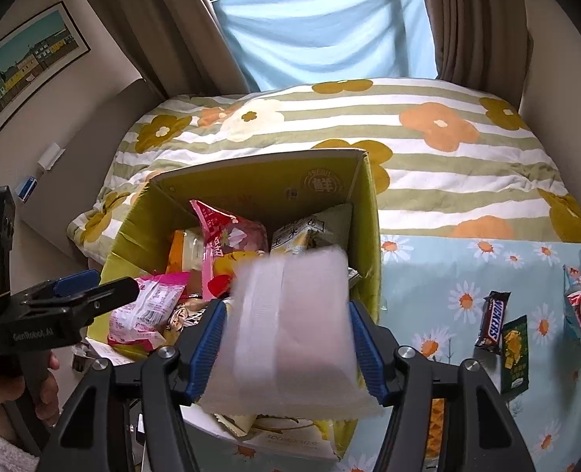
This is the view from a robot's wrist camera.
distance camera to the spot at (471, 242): 27 centimeters.
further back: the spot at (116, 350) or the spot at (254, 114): The spot at (254, 114).
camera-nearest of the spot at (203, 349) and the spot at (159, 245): The spot at (203, 349).
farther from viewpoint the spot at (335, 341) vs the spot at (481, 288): The spot at (481, 288).
